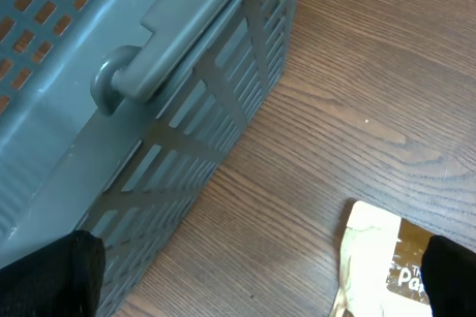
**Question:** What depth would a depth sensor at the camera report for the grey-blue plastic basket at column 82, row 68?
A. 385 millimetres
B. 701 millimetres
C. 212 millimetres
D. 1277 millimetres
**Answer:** A

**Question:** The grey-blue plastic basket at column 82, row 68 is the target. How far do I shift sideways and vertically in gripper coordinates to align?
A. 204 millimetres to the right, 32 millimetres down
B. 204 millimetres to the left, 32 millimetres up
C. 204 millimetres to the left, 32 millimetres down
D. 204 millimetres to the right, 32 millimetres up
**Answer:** C

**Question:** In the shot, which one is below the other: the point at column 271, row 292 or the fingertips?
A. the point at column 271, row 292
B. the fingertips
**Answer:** A

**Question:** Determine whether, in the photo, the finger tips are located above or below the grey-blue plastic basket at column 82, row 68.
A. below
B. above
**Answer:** A

